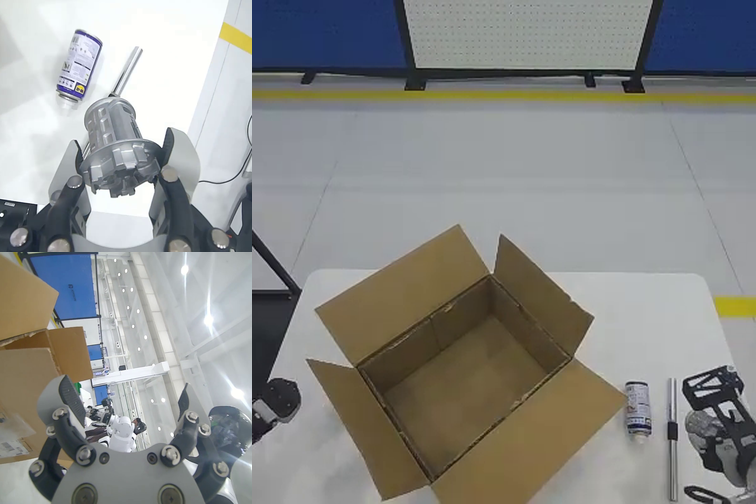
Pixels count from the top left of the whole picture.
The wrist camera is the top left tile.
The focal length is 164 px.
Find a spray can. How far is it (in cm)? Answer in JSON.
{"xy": [79, 63], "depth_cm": 24.1}
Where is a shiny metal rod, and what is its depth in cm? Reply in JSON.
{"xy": [127, 70], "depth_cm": 29.2}
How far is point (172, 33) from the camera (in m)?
0.30
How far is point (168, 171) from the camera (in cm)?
8.7
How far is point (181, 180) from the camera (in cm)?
9.0
